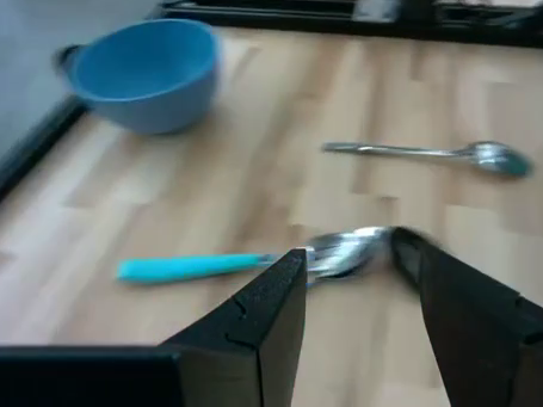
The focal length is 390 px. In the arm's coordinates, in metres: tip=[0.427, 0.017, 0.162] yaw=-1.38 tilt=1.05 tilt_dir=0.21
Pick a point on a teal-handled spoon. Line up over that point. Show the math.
Teal-handled spoon: at (201, 265)
Where the gripper would land: below the image
Gap right in the image ≈ -0.117 m
Gap up in the image ≈ 0.098 m
Image right, in the arm's axes = (cos(yaw), sin(yaw)) = (cos(-1.38), sin(-1.38)) = (0.190, -0.982)
Image up, in the arm's axes = (-sin(yaw), cos(yaw)) = (0.982, 0.190)
Move = gap right × image right + gap up × image up = -0.117 × (0.190, -0.982) + 0.098 × (0.982, 0.190) = (0.074, 0.134) m
Target = tip + move = (0.427, 0.017) + (0.074, 0.134) = (0.501, 0.151) m
Length of the move = √(0.074² + 0.134²) = 0.153 m
Lined up before the move (within 0.02 m)? 0.153 ≥ 0.02, so no
